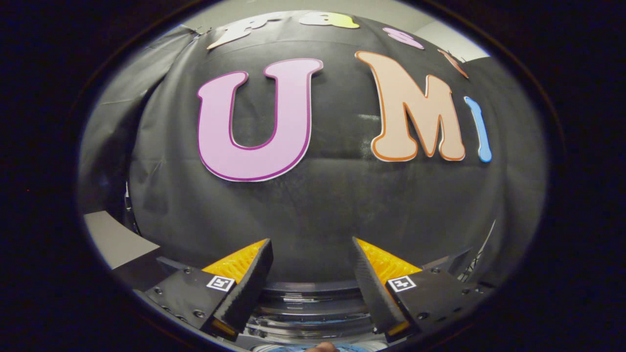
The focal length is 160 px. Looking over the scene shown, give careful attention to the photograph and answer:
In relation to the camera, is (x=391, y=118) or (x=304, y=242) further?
(x=304, y=242)

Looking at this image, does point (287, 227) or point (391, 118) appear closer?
point (391, 118)

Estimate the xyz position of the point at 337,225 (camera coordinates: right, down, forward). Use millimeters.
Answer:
(40, 97, 306)

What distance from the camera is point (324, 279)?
328 mm

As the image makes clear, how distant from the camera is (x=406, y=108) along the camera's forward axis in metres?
0.260

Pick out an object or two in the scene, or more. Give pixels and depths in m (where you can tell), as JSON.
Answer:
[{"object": "black cloth wall", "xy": [318, 205], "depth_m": 0.301}, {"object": "washing machine", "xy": [313, 305]}]

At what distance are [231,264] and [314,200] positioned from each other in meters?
0.221

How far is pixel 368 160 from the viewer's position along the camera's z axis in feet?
0.937

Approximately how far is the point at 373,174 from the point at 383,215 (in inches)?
3.96

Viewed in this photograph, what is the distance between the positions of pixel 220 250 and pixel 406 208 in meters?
0.454

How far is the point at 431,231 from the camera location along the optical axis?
12.45 inches

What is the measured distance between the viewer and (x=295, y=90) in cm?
26.1

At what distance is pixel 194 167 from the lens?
29.5 cm

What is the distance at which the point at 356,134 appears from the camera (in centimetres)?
27.7

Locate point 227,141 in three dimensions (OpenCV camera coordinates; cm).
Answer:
(-18.5, -9.8, 28.5)

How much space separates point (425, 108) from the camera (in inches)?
10.39

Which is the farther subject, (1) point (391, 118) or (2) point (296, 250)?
(2) point (296, 250)

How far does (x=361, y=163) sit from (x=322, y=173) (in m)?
0.075
